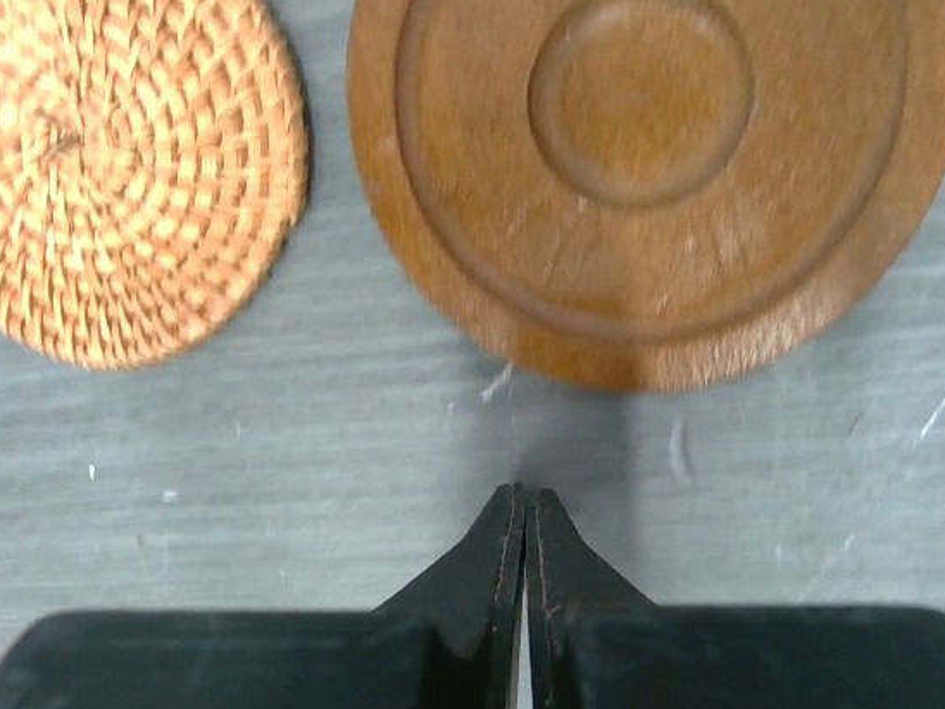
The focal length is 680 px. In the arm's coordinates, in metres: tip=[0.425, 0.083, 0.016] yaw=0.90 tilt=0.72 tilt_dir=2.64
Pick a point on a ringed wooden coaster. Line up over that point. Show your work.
Ringed wooden coaster: at (644, 192)
Going straight down, the gripper lands at: (525, 499)
Offset right in the image ≈ 0.024 m
Offset up in the image ≈ 0.063 m
Image right, in the arm's axes = (cos(yaw), sin(yaw)) = (cos(0.90), sin(0.90)) = (0.622, 0.783)
Image up, in the arm's axes = (-sin(yaw), cos(yaw)) = (-0.783, 0.622)
Move = offset right · image right + offset up · image up = 0.024 · (0.622, 0.783) + 0.063 · (-0.783, 0.622) = (-0.034, 0.058) m
Goal = tip + move = (0.425, 0.083) + (-0.034, 0.058) = (0.391, 0.141) m
Length of the move = √((-0.034)² + 0.058²) = 0.067 m
Already lined up (within 0.02 m)? 0.067 ≥ 0.02, so no
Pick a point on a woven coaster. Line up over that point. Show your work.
Woven coaster: at (150, 131)
Going straight down, the gripper lands at: (525, 499)
Offset right in the image ≈ -0.077 m
Offset up in the image ≈ 0.078 m
Image right, in the arm's axes = (cos(yaw), sin(yaw)) = (cos(0.90), sin(0.90)) = (0.622, 0.783)
Image up, in the arm's axes = (-sin(yaw), cos(yaw)) = (-0.783, 0.622)
Move = offset right · image right + offset up · image up = -0.077 · (0.622, 0.783) + 0.078 · (-0.783, 0.622) = (-0.109, -0.012) m
Goal = tip + move = (0.425, 0.083) + (-0.109, -0.012) = (0.316, 0.071) m
Length of the move = √((-0.109)² + (-0.012)²) = 0.110 m
Already lined up (within 0.02 m)? 0.110 ≥ 0.02, so no
